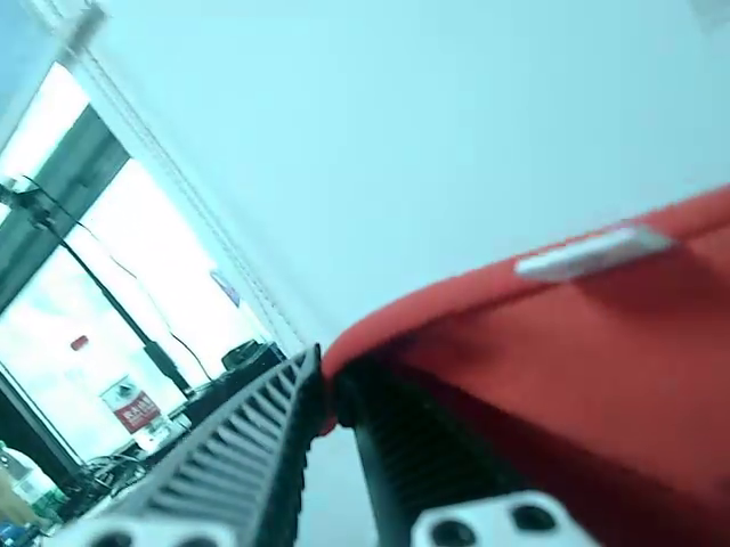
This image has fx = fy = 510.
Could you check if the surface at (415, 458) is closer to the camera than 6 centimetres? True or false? false
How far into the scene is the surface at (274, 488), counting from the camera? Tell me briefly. 8.4 centimetres or so.
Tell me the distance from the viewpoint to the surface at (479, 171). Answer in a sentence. It's roughly 56.0 centimetres from the lens.
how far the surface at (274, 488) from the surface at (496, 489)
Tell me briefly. 3.6 centimetres or so.
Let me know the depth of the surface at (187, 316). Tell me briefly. Close to 307.5 centimetres.
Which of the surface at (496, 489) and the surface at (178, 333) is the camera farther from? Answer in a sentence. That would be the surface at (178, 333).
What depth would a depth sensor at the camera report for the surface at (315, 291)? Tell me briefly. Estimated at 68.2 centimetres.
